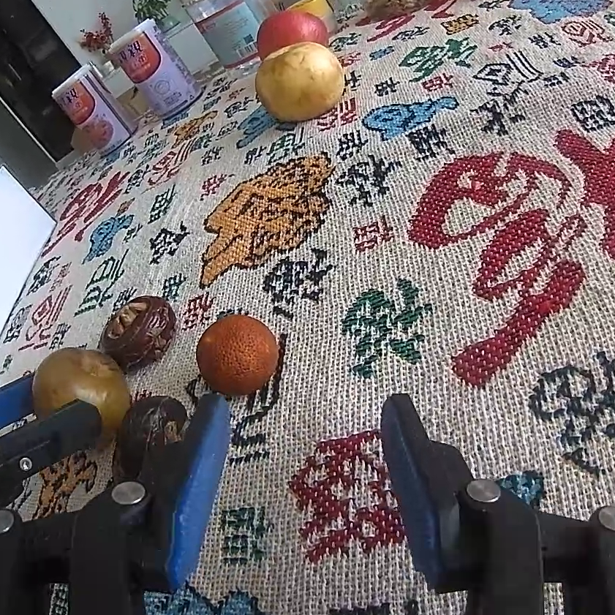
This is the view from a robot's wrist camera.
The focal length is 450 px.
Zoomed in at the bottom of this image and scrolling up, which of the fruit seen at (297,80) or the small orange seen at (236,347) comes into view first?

the small orange

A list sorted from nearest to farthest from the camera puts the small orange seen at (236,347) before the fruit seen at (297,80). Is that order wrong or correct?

correct

